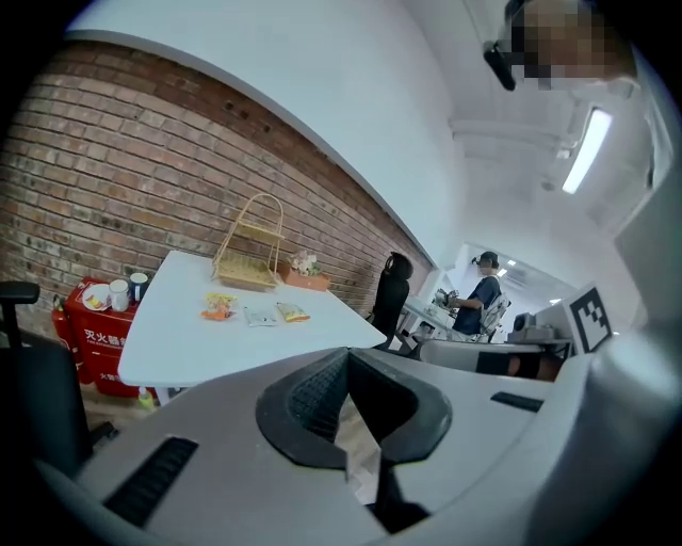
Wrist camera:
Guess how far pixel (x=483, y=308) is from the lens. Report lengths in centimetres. Looks like 102.6 centimetres.
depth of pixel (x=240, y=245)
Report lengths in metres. Looks like 0.669 metres.
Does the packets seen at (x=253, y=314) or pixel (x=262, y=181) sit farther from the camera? Pixel (x=262, y=181), by depth.
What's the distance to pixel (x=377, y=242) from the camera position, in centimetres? About 136.2 centimetres.
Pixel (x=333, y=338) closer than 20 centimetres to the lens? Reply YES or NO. NO
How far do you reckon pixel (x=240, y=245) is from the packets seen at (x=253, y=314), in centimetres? I'd say 41.8 centimetres.
